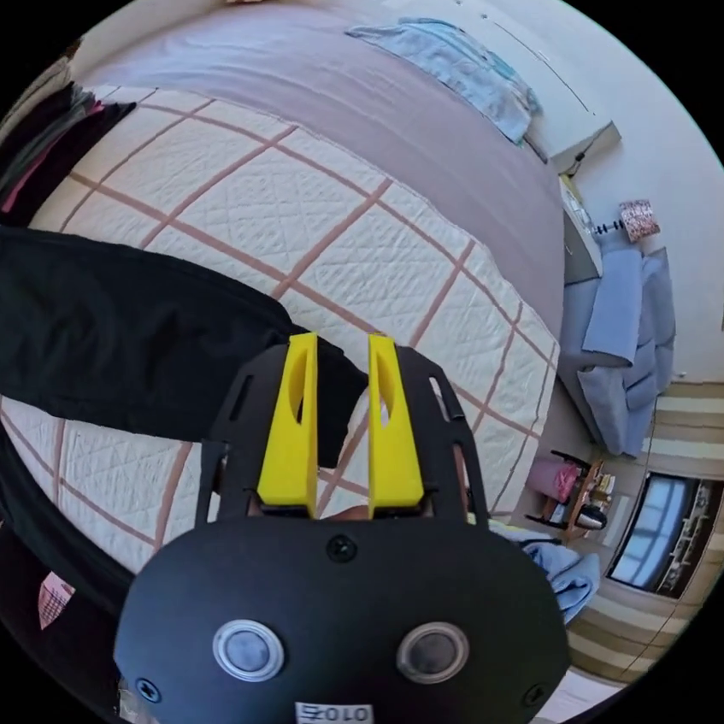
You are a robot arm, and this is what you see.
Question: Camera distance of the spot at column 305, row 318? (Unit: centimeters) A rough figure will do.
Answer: Roughly 28 cm.

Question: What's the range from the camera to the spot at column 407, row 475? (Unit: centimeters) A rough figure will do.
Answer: Somewhere near 6 cm.

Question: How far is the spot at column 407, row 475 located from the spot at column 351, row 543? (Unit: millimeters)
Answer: Around 26 mm, point to point.

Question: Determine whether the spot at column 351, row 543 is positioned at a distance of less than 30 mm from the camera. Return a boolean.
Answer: false

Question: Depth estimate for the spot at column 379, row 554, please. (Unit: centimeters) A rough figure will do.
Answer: Close to 4 cm.

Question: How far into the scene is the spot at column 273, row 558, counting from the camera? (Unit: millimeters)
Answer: Around 40 mm.

